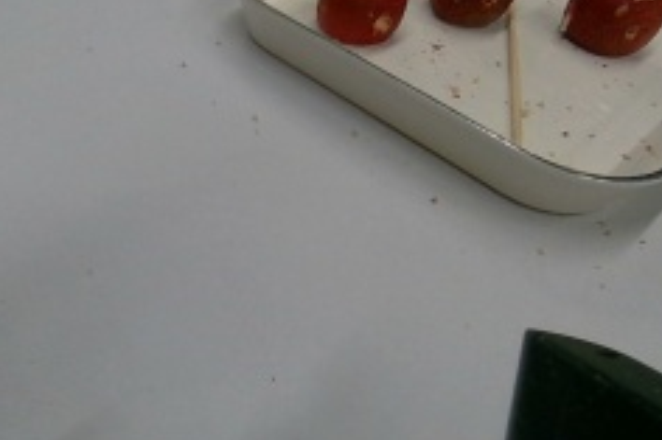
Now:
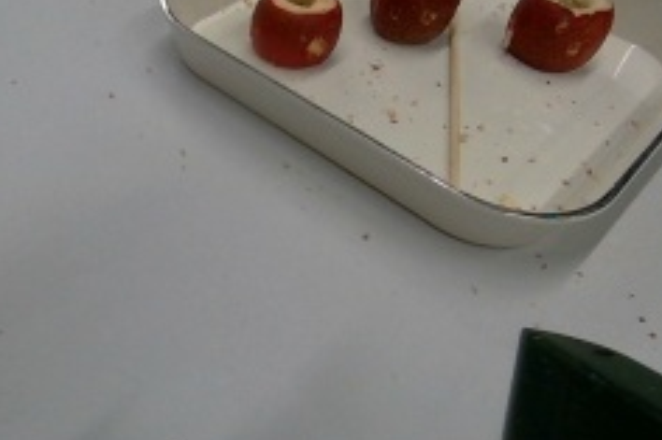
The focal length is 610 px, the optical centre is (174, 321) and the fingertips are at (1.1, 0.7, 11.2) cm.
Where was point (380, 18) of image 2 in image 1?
[440, 0]
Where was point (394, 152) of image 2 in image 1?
[463, 116]
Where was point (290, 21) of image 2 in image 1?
out of view
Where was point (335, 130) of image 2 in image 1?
[404, 96]
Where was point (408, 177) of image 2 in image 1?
[478, 141]
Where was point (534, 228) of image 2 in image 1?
[601, 192]
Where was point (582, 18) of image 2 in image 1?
[641, 2]
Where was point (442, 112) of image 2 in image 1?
[503, 90]
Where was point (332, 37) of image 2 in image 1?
[397, 15]
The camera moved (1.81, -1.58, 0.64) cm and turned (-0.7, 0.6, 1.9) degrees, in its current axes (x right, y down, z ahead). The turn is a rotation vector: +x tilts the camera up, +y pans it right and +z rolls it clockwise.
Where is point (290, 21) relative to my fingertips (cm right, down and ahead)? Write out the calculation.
In image 1: out of view, so can't triangulate
Depth ≈ 18.9 cm
Right of the camera = (x - centre x) · depth / focal length = (290 - 174) · 18.9 / 610 = 3.6 cm
Down from the camera = (y - centre y) · depth / focal length = (21 - 321) · 18.9 / 610 = -9.3 cm
Offset = (right, down, depth) - fingertips = (3.6, -9.3, 18.9) - (1.1, 0.7, 11.2) = (2.5, -10.0, 7.7) cm
Would the fingertips close on that exact spot? no
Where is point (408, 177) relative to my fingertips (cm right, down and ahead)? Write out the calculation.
In image 1: (478, 141)
Lens distortion: small
Without the rotation = (478, 141) rotated by (0.7, -0.6, -1.9) degrees = (465, 124)
Parallax in x = 465 - 408 = 57 px
Pixels from centre = 465 - 174 = 291 px
Depth = (focal length · move right - pixels from centre · move ahead) / parallax = (610 · 1.81 - 291 · 0.64) / 57 = (1104.1 - 186.24) / 57 = 917.86 / 57 = 16.1 cm
Right of the camera = (x - centre x) · depth / focal length = (408 - 174) · 16.1 / 610 = 6.2 cm
Down from the camera = (y - centre y) · depth / focal length = (177 - 321) · 16.1 / 610 = -3.8 cm
Offset = (right, down, depth) - fingertips = (6.2, -3.8, 16.1) - (1.1, 0.7, 11.2) = (5.1, -4.5, 4.9) cm
Would the fingertips close on that exact spot? no
